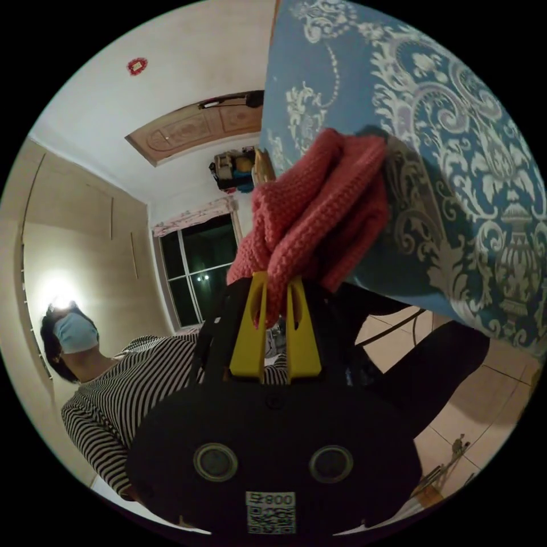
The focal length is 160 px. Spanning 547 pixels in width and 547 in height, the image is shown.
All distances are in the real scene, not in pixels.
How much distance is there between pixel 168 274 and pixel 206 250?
1980 mm

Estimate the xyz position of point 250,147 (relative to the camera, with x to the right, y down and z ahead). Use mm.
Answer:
(-807, -4041, 3906)

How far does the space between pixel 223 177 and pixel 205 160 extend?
0.843 meters

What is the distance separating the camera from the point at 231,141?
346.1 cm

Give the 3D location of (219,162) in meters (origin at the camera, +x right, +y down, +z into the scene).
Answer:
(-1.723, -3.507, 3.854)

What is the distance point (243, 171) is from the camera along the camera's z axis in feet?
13.641

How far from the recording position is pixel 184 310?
6.130 m

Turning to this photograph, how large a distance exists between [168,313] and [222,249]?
338.6cm

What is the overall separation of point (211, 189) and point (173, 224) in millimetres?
1926

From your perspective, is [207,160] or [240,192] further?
[240,192]

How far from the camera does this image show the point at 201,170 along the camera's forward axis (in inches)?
165.98

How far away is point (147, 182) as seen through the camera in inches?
141.62

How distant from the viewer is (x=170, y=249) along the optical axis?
5.667 meters

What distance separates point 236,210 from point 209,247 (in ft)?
5.831

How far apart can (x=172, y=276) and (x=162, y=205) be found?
289.4 centimetres

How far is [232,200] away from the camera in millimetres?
5361

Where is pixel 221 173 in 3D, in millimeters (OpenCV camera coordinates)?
(-1663, -3183, 4033)

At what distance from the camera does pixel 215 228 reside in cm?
581.4

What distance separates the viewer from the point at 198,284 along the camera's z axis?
6.093 meters
